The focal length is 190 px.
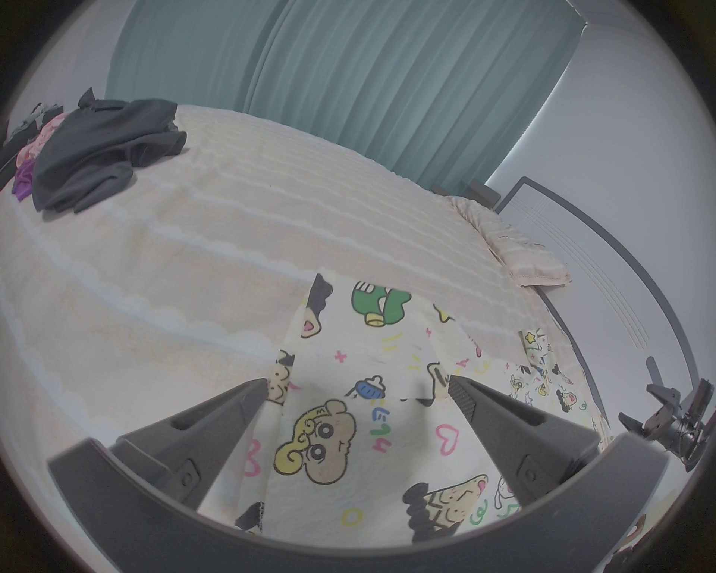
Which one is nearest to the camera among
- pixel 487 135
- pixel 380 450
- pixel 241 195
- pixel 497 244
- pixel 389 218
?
pixel 380 450

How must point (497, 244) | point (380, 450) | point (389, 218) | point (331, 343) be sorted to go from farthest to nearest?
point (497, 244) → point (389, 218) → point (331, 343) → point (380, 450)

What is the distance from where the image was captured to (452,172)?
4.054 feet

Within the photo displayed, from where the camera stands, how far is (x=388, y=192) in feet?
1.69

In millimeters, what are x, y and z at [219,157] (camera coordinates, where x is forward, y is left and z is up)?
(252, 239, 222)

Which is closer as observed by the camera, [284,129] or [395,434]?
[395,434]

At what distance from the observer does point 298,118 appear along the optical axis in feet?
3.01

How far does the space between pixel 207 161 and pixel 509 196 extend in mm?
1478

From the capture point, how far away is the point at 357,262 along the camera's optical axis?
0.707 feet

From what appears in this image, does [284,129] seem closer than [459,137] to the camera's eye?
Yes

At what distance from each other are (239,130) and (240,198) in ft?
1.51

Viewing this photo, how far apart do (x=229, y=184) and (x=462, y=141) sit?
1.50 metres

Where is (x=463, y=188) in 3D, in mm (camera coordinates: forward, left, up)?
(1299, -839, 768)

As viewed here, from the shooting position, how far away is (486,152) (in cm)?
108.4

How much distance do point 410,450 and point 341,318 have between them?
101 mm

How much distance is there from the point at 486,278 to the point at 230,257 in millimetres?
483

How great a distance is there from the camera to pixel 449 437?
3.96 inches

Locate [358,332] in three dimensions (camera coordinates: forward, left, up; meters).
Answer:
(0.137, -0.001, -0.033)

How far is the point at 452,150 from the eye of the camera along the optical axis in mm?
1101

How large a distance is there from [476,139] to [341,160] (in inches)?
46.21

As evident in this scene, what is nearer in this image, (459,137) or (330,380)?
(330,380)

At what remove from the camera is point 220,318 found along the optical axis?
0.353 ft

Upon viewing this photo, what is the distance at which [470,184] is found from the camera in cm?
125.1
